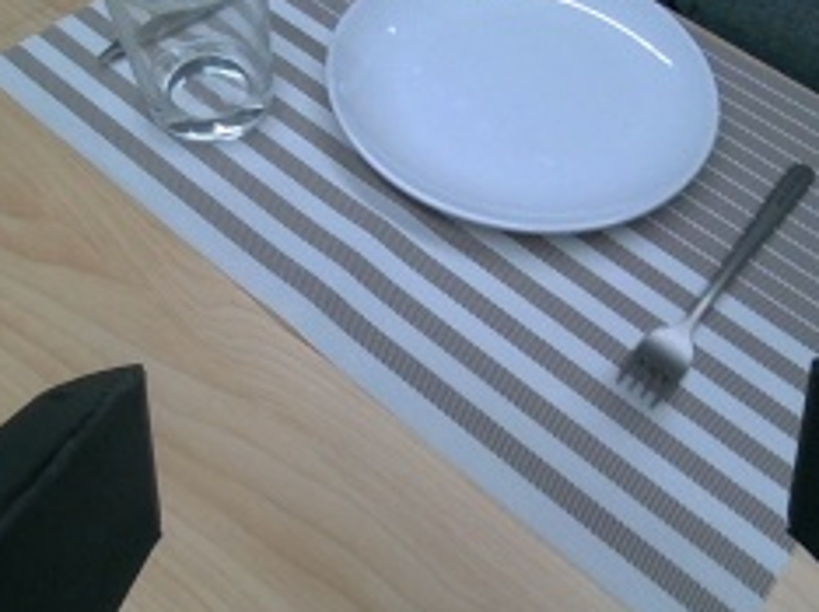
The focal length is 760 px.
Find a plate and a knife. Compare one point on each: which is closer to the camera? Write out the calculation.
Plate: pixel (519, 78), depth ≈ 41.0 cm
Knife: pixel (159, 22), depth ≈ 31.5 cm
Comparison: 31.5 < 41.0
Closer: knife
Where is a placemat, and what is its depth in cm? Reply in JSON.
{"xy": [477, 319], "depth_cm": 33.9}
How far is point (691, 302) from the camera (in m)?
0.349
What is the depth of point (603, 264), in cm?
35.8
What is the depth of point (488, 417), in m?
0.316
